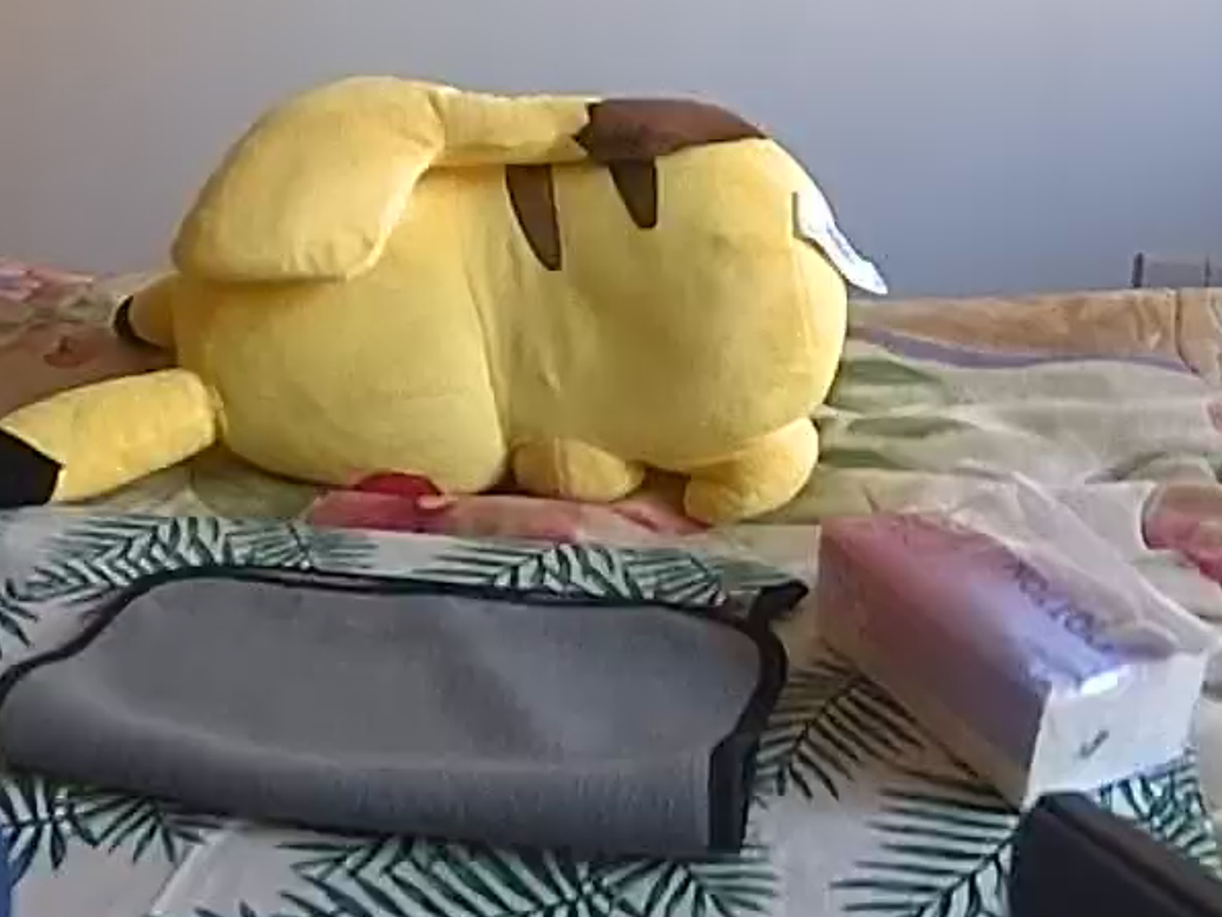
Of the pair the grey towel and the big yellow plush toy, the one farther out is the big yellow plush toy.
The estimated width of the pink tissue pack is 10.0 cm.
